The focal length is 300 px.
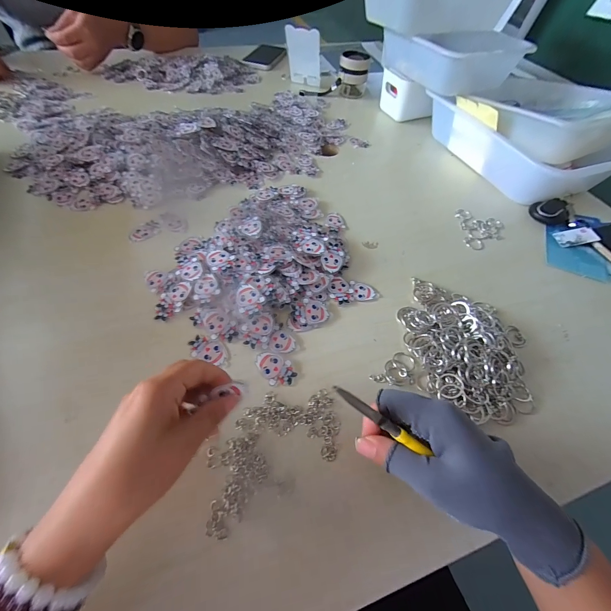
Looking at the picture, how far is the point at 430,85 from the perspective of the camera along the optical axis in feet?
1.725

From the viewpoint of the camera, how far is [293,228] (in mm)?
412

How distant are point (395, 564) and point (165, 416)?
204 mm

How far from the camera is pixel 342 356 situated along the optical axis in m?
0.325

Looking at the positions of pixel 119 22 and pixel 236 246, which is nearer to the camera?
pixel 236 246

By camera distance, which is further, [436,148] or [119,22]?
[119,22]

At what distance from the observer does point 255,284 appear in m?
0.353

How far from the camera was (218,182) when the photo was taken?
475mm

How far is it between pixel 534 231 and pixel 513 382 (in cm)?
29.4

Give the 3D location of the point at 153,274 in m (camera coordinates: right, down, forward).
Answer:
(-0.190, -0.039, 0.370)

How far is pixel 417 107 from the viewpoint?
1.991 feet

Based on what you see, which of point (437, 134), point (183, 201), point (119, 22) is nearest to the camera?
point (183, 201)

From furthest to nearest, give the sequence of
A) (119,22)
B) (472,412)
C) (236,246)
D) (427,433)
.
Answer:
1. (119,22)
2. (236,246)
3. (472,412)
4. (427,433)

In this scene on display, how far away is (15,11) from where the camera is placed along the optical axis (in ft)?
2.647

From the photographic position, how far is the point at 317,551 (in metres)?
0.229

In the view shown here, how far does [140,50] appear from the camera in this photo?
760 mm

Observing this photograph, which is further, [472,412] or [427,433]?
[472,412]

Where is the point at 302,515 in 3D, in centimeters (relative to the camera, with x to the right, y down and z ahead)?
(-0.2, 17.1, 24.1)

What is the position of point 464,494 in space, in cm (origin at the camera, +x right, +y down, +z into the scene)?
(9.9, 11.8, 18.5)

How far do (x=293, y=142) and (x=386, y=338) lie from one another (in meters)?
0.434

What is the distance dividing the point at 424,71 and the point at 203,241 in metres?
0.489

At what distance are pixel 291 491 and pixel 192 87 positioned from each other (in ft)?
2.694

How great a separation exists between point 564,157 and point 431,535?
1.777 ft
